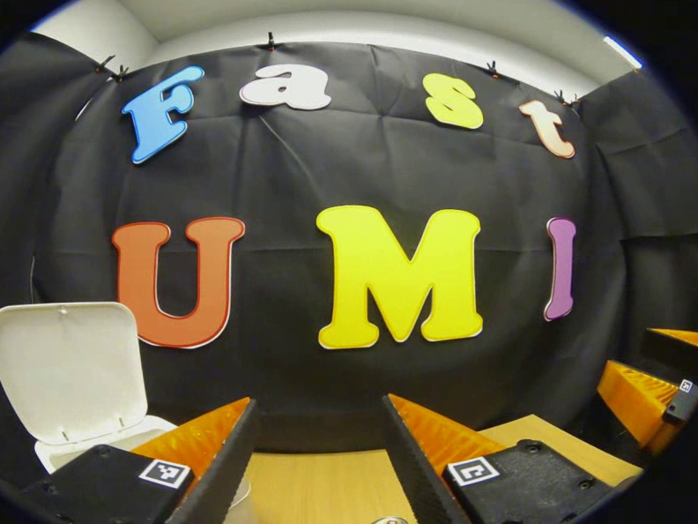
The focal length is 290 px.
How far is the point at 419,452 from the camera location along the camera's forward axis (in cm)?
7.8

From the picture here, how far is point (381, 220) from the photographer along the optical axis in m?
0.544

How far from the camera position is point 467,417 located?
1.717ft

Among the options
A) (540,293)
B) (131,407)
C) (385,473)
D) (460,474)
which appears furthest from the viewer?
(540,293)

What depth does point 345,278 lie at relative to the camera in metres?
0.515

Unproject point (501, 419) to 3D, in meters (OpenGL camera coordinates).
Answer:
(0.407, -0.444, -0.542)

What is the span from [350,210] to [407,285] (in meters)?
0.197

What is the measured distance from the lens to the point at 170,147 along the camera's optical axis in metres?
0.541

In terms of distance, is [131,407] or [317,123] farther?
[317,123]

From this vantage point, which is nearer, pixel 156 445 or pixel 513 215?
pixel 156 445

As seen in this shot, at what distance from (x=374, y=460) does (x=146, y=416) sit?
0.493 metres

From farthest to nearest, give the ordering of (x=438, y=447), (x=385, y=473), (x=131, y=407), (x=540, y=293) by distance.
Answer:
(x=540, y=293) → (x=385, y=473) → (x=131, y=407) → (x=438, y=447)

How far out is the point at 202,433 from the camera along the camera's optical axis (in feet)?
0.282

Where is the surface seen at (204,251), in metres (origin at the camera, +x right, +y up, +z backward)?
(-0.283, 0.027, -0.504)

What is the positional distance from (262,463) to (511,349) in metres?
0.633

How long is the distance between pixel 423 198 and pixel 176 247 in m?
0.528

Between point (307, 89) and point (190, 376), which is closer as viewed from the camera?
point (190, 376)

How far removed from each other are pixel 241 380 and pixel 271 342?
111mm

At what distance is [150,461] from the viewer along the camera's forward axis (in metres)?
0.050

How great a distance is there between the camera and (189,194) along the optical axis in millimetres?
528

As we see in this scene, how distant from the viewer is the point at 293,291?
50.6cm

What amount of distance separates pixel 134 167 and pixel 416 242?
27.76 inches

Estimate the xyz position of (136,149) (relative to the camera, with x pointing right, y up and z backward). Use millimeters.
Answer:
(-536, 351, -520)
